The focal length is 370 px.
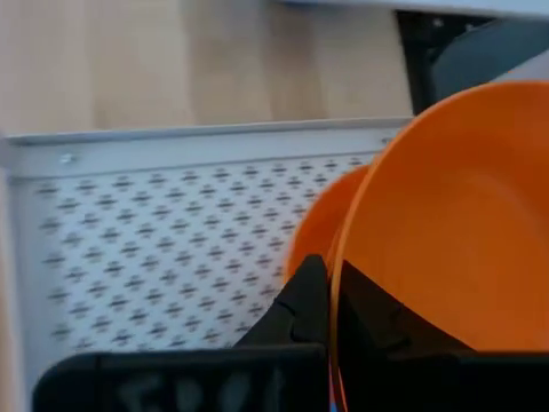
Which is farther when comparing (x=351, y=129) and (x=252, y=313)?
(x=351, y=129)

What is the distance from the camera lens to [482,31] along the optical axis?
0.258 meters

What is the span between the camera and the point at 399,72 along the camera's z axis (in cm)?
23.9

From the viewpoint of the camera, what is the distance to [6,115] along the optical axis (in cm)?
17.6

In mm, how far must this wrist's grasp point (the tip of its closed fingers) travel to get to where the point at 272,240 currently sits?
94

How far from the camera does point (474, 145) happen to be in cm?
11.7

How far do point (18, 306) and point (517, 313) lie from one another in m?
0.205

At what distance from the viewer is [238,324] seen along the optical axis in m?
0.190

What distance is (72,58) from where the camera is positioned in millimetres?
186

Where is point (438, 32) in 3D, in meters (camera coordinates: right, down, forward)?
(0.114, -0.120, 0.249)

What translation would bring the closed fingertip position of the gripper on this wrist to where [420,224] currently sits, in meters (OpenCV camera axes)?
(0.033, -0.014, 0.017)

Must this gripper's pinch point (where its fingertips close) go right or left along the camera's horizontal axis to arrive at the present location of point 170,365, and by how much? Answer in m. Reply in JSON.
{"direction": "left", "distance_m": 0.027}

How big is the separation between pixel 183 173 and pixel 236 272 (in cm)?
5.8

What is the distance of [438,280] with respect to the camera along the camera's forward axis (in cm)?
12.6

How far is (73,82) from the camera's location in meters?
0.185

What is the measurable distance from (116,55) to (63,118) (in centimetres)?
4.1

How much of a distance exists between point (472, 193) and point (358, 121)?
0.109 meters

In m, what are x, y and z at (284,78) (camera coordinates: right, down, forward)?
(0.006, -0.074, 0.216)

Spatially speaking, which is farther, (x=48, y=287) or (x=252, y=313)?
(x=252, y=313)

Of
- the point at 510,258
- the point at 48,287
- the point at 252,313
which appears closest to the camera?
the point at 510,258

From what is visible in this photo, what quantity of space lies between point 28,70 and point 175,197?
0.292 feet

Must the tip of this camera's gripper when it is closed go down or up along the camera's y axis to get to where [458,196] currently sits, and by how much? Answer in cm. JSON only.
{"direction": "up", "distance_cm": 2.4}

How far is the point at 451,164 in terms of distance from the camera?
122 mm

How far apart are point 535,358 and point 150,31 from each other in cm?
21.5

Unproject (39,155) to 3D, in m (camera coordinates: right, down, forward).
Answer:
(-0.107, -0.023, 0.175)

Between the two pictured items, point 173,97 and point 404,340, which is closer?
point 404,340

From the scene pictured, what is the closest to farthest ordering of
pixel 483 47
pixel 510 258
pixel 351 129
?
1. pixel 510 258
2. pixel 351 129
3. pixel 483 47
